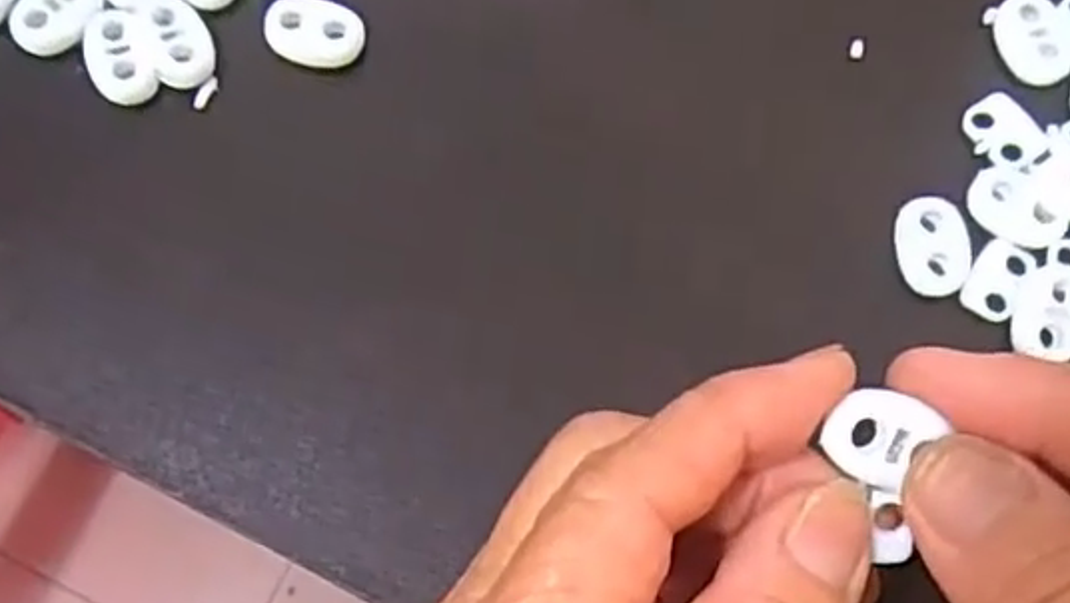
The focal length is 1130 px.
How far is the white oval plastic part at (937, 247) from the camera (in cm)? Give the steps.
Edges: (932, 196), (932, 299)
True size ≈ 2.3 cm
Size in pixels = 299 − 196 = 103 px
Depth = focal length × true size ÷ size in pixels = 1130 × 2.3 ÷ 103 = 25.2 cm
